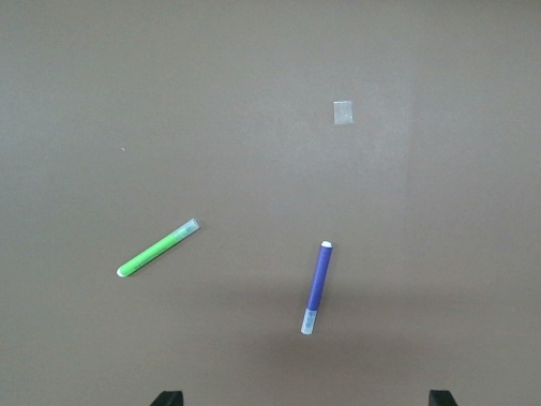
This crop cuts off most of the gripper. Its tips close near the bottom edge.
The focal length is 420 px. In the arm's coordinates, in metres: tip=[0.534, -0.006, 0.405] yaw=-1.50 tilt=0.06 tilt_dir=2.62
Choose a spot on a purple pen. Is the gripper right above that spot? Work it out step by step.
Purple pen: at (326, 246)
Where the gripper would land: (336, 247)
Gap right in the image ≈ -0.013 m
Gap up in the image ≈ 0.001 m
Image right, in the arm's axes = (cos(yaw), sin(yaw)) = (cos(-1.50), sin(-1.50)) = (0.071, -0.997)
Image up, in the arm's axes = (-sin(yaw), cos(yaw)) = (0.997, 0.071)
Move = gap right × image right + gap up × image up = -0.013 × (0.071, -0.997) + 0.001 × (0.997, 0.071) = (0.000, 0.013) m
Goal = tip + move = (0.534, -0.006) + (0.000, 0.013) = (0.534, 0.007) m
Length of the move = √(0.000² + 0.013²) = 0.013 m
Lined up (within 0.02 m)? 0.013 < 0.02, so yes
